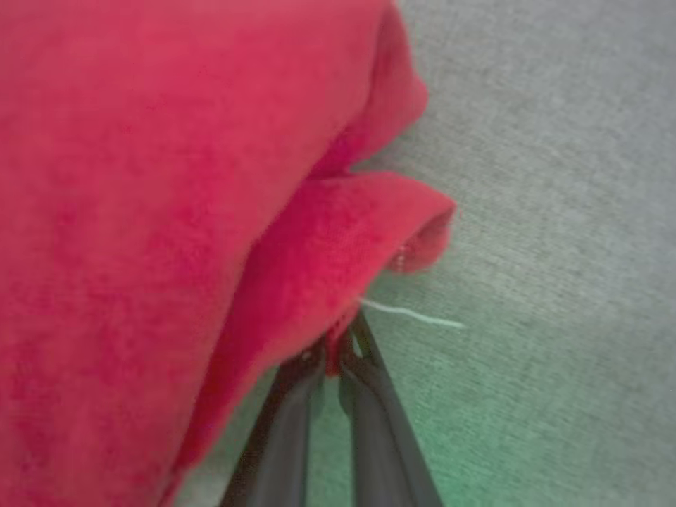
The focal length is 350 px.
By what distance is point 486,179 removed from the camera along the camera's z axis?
0.401 feet

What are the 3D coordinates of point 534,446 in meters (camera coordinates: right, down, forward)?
(0.065, 0.064, 0.117)

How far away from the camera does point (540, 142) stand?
0.13m

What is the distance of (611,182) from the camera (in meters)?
0.13

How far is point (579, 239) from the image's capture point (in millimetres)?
125

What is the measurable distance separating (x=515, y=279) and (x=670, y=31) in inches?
5.12

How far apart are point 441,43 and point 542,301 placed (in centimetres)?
9.8

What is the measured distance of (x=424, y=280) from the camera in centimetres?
11.8

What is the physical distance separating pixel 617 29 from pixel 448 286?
0.13 m

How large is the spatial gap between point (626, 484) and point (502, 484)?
0.05 meters

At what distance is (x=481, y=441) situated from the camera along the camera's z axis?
0.12 meters

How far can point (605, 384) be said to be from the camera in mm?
122

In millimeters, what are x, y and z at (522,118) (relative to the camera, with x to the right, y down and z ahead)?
(66, -48, 127)

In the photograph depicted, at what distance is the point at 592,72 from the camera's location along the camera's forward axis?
0.438 ft
